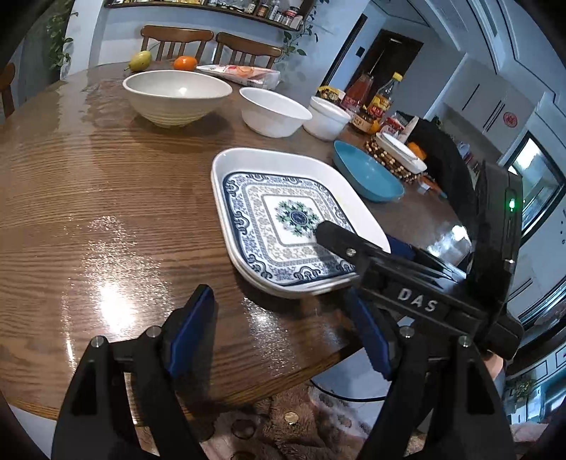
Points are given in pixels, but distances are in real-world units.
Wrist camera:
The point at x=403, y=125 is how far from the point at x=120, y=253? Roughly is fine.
835 mm
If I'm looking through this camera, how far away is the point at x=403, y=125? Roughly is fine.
622 mm
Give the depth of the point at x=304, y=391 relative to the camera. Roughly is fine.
294 mm
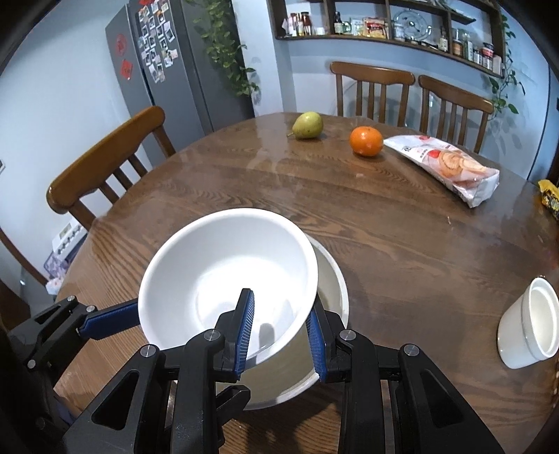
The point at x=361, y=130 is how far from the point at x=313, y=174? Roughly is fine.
124 mm
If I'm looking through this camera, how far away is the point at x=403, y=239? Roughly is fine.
219 mm
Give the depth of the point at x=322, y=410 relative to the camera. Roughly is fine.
124 mm
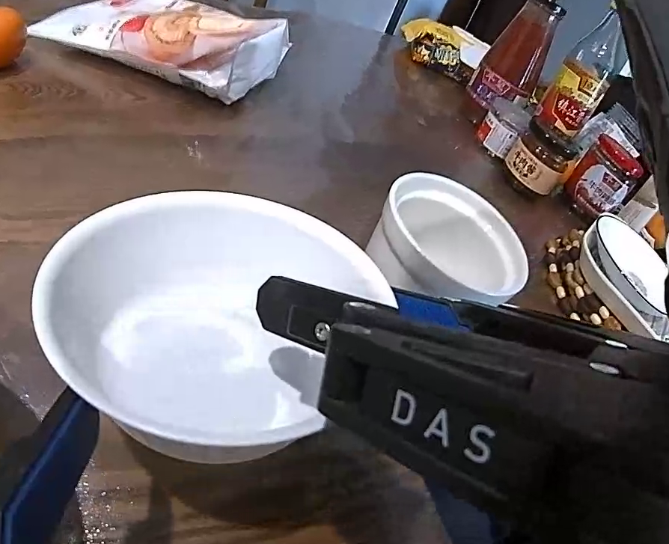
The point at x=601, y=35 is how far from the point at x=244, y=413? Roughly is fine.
546 mm
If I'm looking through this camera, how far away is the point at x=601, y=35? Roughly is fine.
419 mm
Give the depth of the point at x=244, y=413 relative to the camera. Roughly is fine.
151 mm
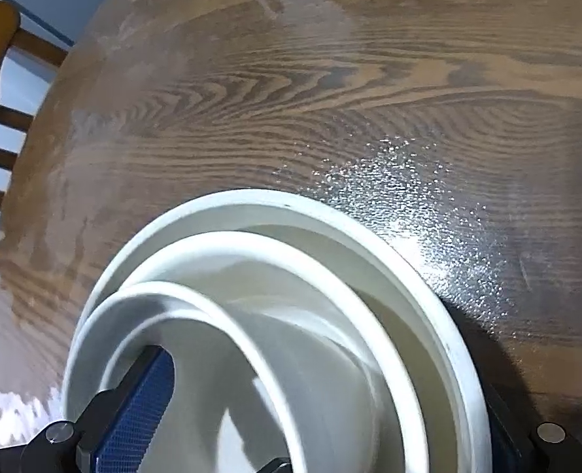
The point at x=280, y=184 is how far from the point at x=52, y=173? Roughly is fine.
251 mm
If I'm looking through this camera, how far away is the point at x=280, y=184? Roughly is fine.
178 mm
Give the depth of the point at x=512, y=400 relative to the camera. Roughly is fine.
107 mm
